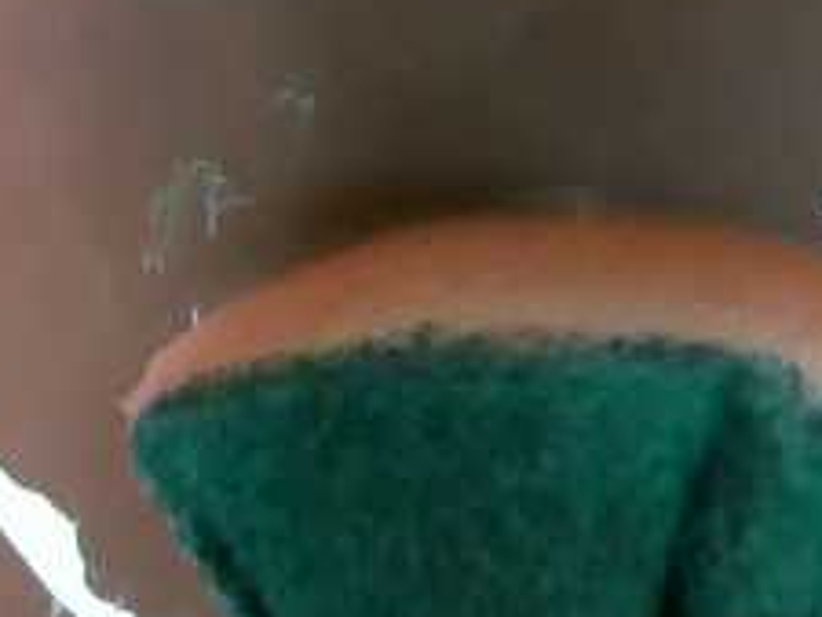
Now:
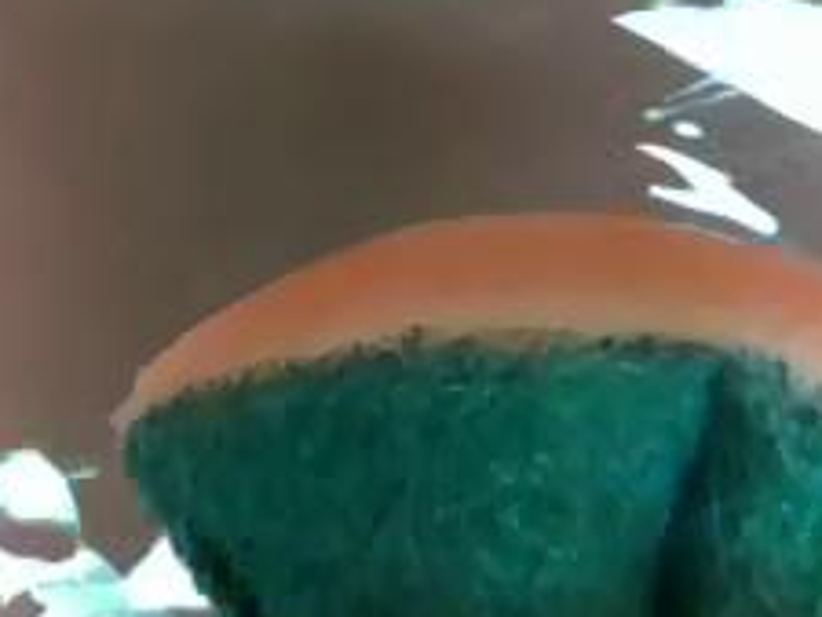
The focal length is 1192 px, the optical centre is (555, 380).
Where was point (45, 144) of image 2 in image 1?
[94, 101]
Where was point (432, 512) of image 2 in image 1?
moved
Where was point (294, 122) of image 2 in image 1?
[565, 91]
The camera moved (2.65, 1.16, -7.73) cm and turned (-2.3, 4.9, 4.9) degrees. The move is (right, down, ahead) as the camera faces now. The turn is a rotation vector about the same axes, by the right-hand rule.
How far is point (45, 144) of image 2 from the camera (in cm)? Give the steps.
Same point in image 1: (94, 101)
Lens distortion: small
Corrected for the turn = (94, 101) rotated by (2.3, -4.9, -4.9) degrees = (-58, 85)
Disparity in x = -58 - 45 = -103 px
Pixels from centre = -58 - 555 = -613 px
Depth = (focal length * move right - pixels from centre * move ahead) / disparity = (1192 * 2.65 - (-613) * (-7.73)) / (-103) = (3158.8 - 4738.49) / (-103) = -1579.69 / (-103) = 15.3 cm
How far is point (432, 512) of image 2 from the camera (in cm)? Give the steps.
Same point in image 1: it moved, so can't triangulate
Estimated depth ≈ 7.3 cm
